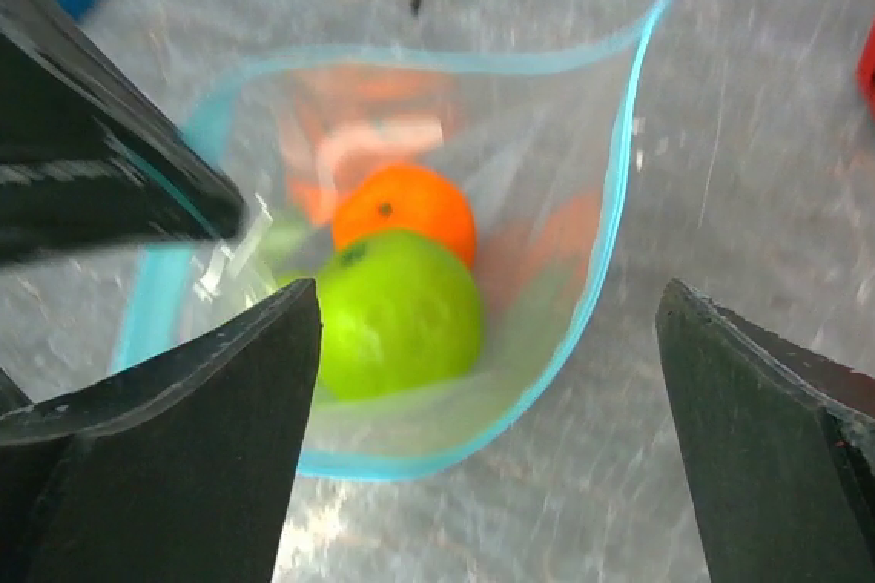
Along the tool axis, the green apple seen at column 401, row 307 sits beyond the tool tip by 6.1 centimeters.
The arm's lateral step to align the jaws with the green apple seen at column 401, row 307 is 3.7 centimeters left.
